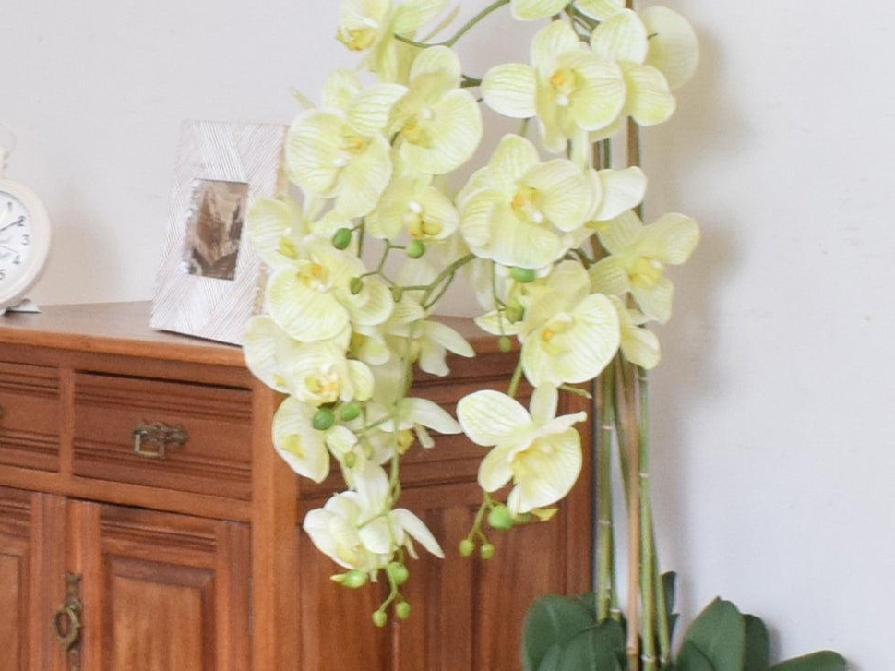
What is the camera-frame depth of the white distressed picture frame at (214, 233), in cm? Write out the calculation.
Edge pixels: (238, 123), (200, 338)
Physical size across the view ≈ 21.0 cm
Apparent size = √((238 − 200)² + (338 − 123)²) = 218 px
Focal length ≈ 4460 px
Distance = focal length × physical size / apparent size = 4460 × 21.0 / 218 = 429.6 cm
